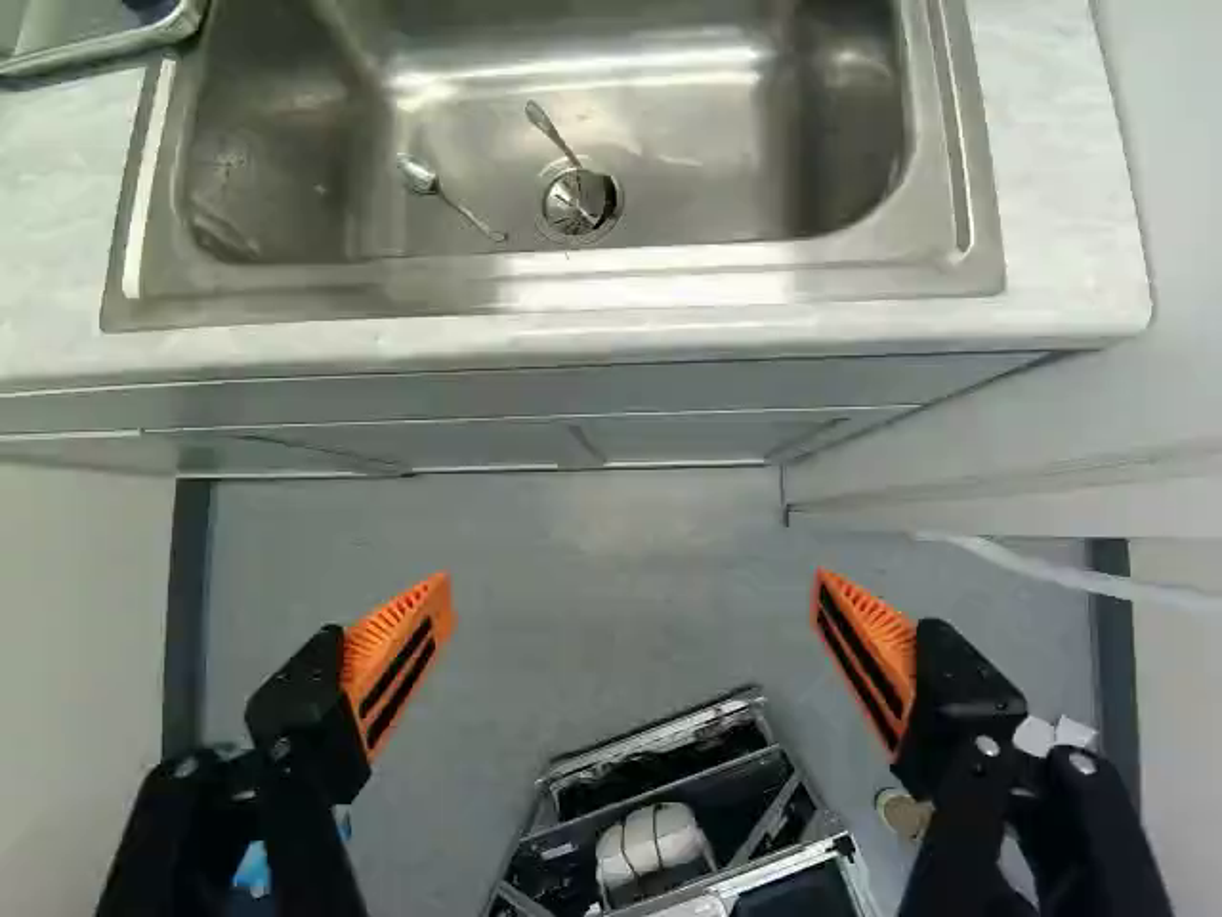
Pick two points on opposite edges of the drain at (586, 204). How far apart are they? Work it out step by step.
Actual size: about 9.8 cm
Edges: (541, 202), (622, 206)
Size in the image = sqrt((622 - 541)^2 + (206 - 202)^2) = 81 px
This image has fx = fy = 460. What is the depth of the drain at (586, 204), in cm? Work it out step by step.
Distance = focal length * actual size / size in the image = 460 * 9.8 / 81 = 55.7 cm
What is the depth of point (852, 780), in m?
1.115
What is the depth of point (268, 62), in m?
0.413
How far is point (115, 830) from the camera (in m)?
1.042
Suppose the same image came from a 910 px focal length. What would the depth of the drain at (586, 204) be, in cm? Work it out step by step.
Distance = focal length * actual size / size in the image = 910 * 9.8 / 81 = 110.1 cm
